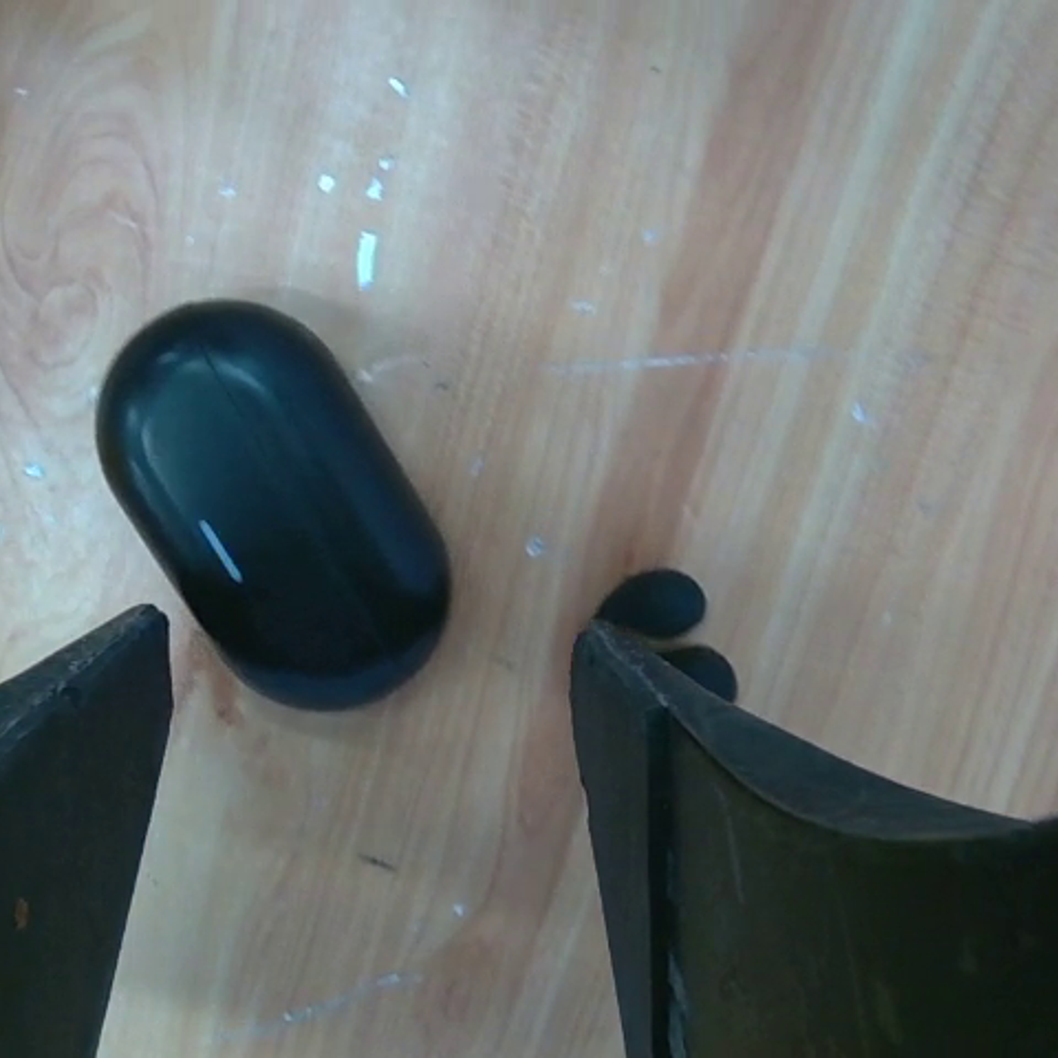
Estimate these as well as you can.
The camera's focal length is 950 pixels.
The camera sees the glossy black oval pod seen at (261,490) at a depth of 5 in.
